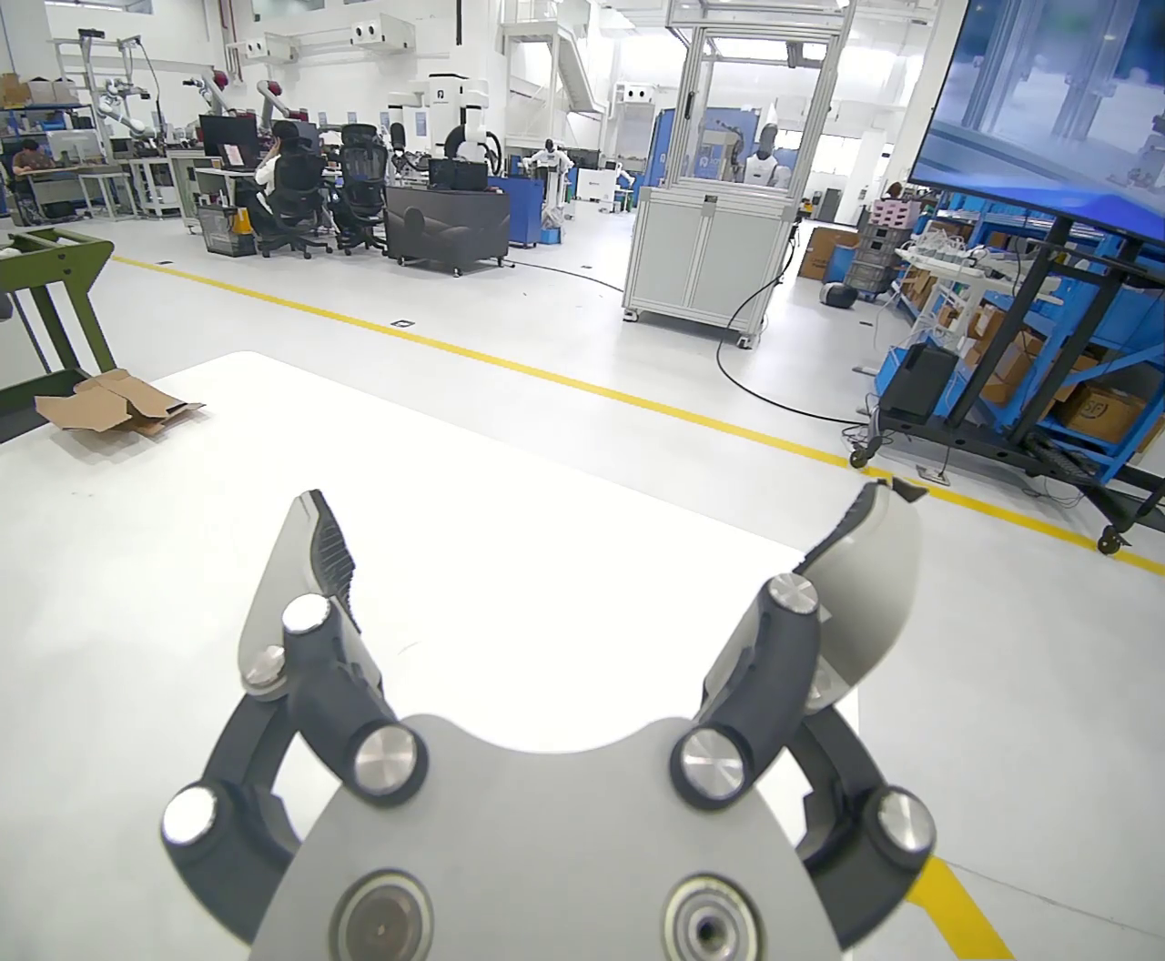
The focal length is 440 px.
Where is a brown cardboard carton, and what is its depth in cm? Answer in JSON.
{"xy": [819, 248], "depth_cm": 510.3}
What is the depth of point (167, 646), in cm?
33.5
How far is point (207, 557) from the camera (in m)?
0.408
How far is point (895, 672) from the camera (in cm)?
102.7
